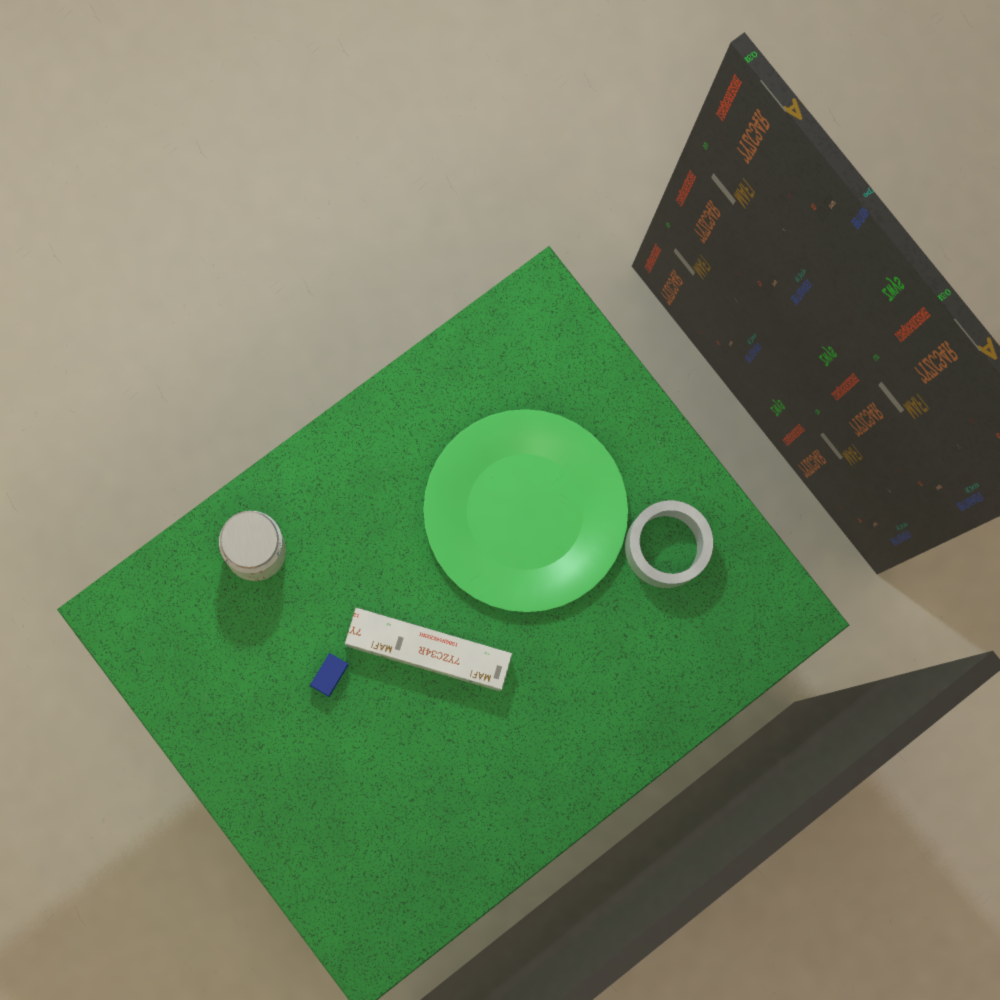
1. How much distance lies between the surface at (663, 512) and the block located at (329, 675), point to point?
Estimated: 0.44 m.
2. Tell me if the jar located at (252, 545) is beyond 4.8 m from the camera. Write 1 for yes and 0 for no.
0
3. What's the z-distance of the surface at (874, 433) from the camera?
Looks like 2.60 m.
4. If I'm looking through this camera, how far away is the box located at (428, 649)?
About 2.30 m from the camera.
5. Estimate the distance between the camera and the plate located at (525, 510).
Estimated at 2.36 m.
